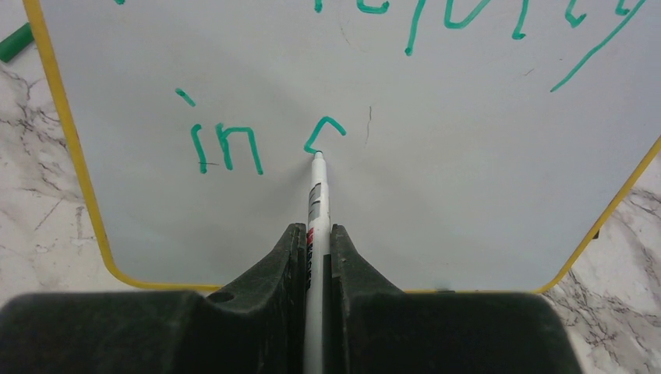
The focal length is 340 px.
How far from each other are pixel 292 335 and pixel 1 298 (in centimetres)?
27.5

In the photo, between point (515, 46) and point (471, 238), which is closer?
point (515, 46)

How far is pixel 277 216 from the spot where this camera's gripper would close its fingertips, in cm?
7.2

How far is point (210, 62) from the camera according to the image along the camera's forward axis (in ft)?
0.523

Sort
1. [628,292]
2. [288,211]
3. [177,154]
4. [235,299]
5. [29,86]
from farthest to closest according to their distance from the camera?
1. [628,292]
2. [29,86]
3. [288,211]
4. [177,154]
5. [235,299]

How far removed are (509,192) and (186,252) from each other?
0.713ft

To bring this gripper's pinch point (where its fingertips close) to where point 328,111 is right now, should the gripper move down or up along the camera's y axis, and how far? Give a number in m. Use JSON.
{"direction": "up", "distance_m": 0.060}

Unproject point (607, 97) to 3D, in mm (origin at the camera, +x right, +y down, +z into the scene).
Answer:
(157, -52, 190)

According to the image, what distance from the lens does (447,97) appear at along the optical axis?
18.1 centimetres

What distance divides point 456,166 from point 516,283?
5.44 inches

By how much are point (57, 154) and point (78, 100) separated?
6.12 inches

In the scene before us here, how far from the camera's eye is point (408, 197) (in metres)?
0.216

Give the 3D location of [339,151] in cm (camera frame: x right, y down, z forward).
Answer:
(0.4, -2.2, 19.3)

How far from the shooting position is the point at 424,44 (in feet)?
0.539

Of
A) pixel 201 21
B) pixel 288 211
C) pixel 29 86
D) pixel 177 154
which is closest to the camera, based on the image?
pixel 201 21

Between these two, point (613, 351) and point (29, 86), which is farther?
point (613, 351)

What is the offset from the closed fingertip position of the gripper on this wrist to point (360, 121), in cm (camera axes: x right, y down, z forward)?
(2.0, -5.6, 3.5)

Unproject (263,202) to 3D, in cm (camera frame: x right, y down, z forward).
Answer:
(-4.3, 0.8, 20.7)

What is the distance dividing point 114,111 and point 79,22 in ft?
0.132

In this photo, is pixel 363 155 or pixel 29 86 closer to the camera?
pixel 363 155

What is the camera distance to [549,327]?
31 millimetres

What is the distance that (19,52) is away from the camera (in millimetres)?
296

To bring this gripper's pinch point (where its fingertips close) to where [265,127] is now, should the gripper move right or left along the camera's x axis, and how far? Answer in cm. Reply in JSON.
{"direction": "left", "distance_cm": 3.1}

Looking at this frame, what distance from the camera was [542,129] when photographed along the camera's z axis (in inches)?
7.77

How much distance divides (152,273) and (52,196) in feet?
0.386

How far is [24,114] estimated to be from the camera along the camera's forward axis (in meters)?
0.281

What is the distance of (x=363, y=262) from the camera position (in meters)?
0.099
